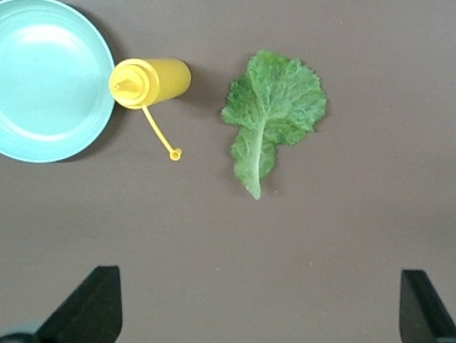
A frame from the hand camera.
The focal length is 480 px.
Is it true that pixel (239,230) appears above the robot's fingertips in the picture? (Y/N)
Y.
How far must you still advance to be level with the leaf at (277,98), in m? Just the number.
0.41
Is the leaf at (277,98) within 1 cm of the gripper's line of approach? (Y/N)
N.
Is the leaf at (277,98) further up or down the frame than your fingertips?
Up.
